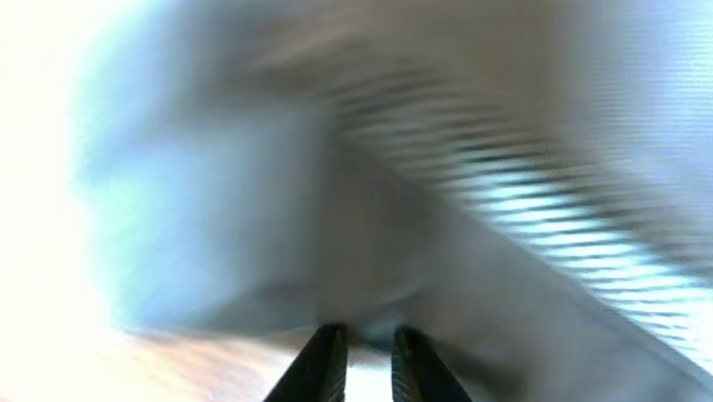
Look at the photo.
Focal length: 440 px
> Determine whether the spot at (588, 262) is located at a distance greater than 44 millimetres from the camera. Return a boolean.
true
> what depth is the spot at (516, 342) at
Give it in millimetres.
96
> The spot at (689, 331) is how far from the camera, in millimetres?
90
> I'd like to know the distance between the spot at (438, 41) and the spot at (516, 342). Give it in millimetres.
66
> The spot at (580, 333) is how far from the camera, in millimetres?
93
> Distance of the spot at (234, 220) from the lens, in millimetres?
99
